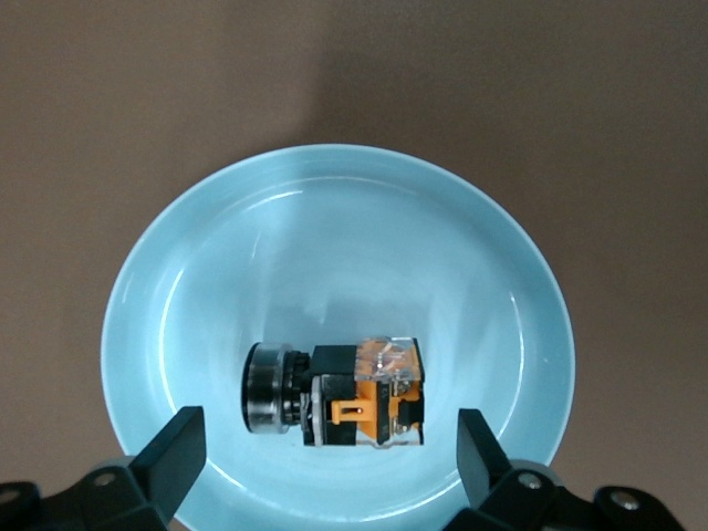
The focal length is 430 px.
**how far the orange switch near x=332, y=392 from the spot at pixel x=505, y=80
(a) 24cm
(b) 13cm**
(b)

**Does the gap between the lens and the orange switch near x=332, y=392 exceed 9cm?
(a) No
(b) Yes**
(b)

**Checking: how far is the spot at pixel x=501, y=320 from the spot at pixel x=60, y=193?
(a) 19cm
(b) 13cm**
(a)

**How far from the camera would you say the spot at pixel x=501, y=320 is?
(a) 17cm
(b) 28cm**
(a)

